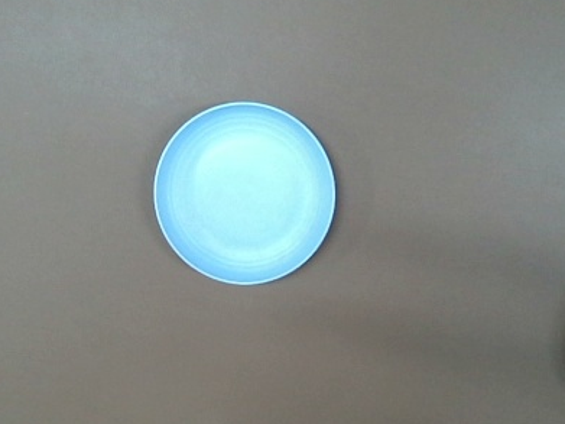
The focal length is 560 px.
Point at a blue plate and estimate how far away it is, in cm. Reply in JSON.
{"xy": [246, 191], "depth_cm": 63.5}
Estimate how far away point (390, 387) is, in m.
0.680
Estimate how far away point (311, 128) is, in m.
0.622
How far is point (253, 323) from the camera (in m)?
0.673
